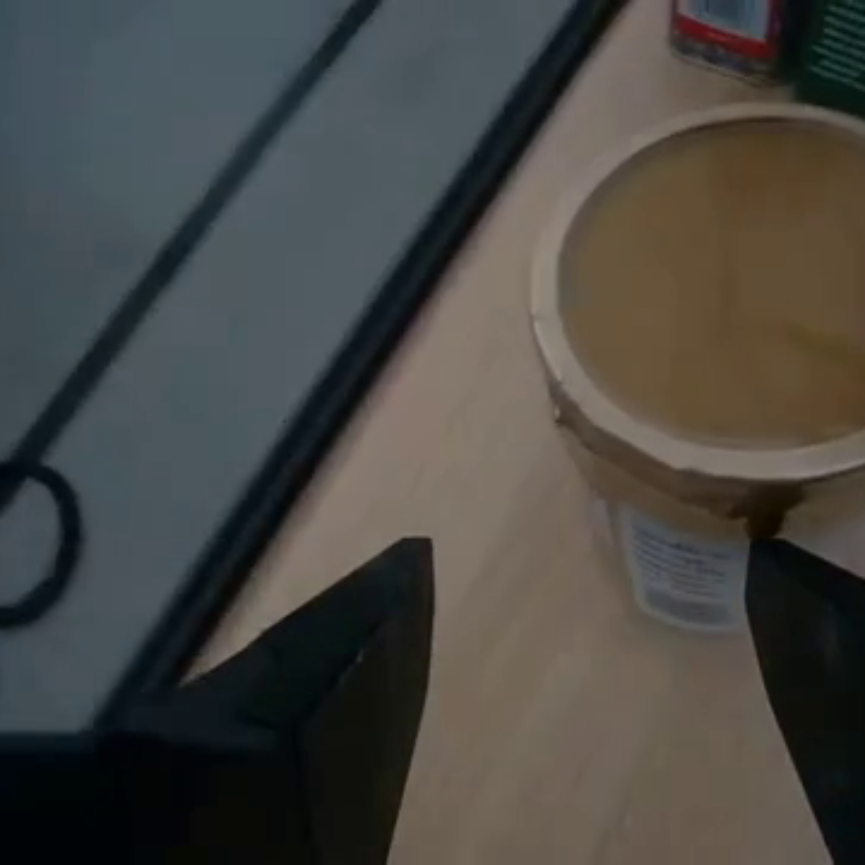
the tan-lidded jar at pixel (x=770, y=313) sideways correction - 2.3cm to the right
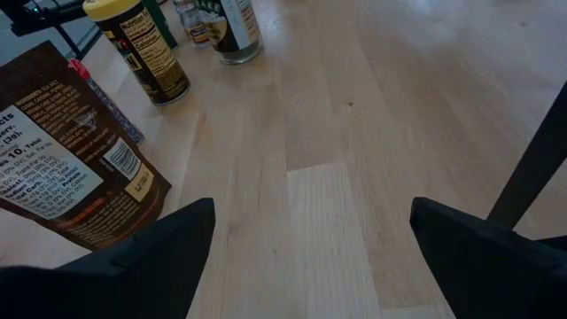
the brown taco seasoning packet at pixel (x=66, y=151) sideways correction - 13.4cm to the left
